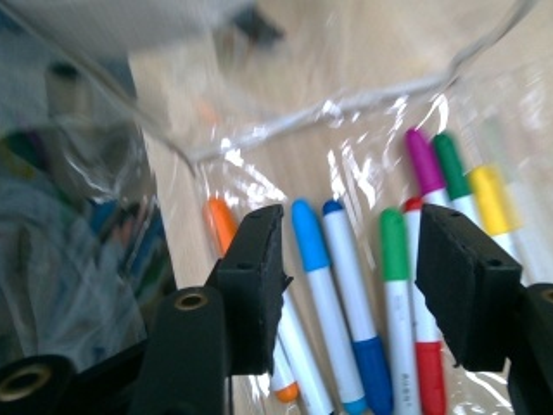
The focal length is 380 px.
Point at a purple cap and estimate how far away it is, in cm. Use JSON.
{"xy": [427, 170], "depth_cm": 24.4}
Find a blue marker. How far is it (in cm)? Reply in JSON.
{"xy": [339, 234], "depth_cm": 23.8}
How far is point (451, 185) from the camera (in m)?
0.242
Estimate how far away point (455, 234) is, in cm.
8.4
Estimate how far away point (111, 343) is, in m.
0.265
